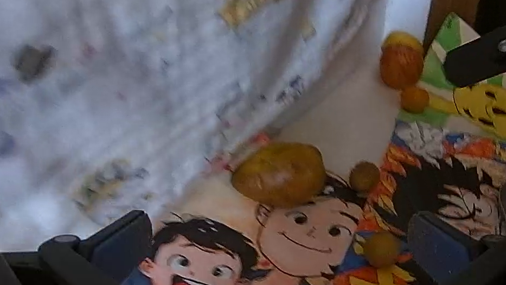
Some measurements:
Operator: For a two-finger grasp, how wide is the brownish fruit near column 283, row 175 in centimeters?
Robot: 5.0 cm
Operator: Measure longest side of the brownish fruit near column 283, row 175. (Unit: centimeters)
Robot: 7.2 cm
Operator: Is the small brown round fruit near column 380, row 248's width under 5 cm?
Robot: yes
